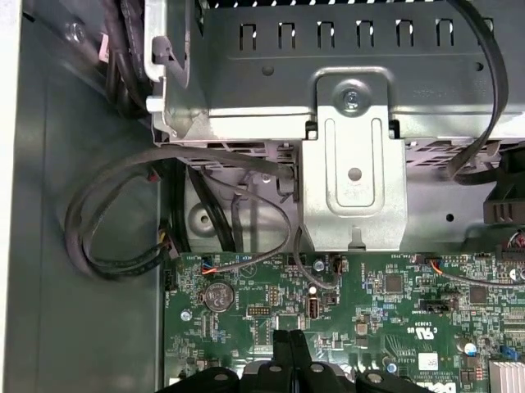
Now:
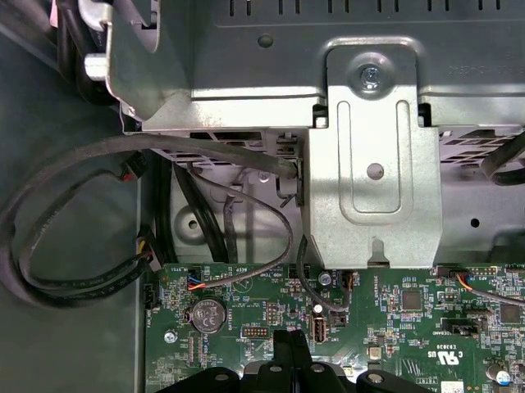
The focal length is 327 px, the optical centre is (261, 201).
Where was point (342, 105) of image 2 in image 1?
[328, 121]
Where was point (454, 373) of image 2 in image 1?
[430, 346]
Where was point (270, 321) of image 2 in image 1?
[271, 302]
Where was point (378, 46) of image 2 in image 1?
[357, 74]
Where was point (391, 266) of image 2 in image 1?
[367, 249]
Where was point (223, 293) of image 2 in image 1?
[231, 278]
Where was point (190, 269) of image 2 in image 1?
[203, 257]
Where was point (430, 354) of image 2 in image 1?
[409, 330]
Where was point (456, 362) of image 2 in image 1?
[431, 337]
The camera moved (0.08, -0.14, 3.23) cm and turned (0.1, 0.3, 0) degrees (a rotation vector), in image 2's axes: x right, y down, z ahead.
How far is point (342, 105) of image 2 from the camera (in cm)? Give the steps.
Match in image 1: (328, 121)
Lens distortion: small
Without the rotation = (328, 121) rotated by (-0.1, -0.3, 0) degrees = (326, 122)
Parallax in y = 122 - 105 = 17 px
Pixels from centre = 122 - 201 = -79 px
Depth = (focal length × move down - pixels from centre × move ahead) / parallax = (327 × (-0.14) - (-79) × 3.23) / 17 = (-45.78 - (-255.17)) / 17 = 209.39 / 17 = 12.3 cm
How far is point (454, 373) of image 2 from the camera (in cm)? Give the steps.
Match in image 1: (430, 346)
Lens distortion: small
Without the rotation = (430, 346) rotated by (-0.1, -0.3, 0) degrees = (428, 346)
Parallax in y = 346 - 373 = -27 px
Pixels from centre = 346 - 201 = 145 px
Depth = (focal length × move down - pixels from centre × move ahead) / parallax = (327 × (-0.14) - 145 × 3.23) / (-27) = (-45.78 - 468.35) / (-27) = -514.13 / (-27) = 19.0 cm
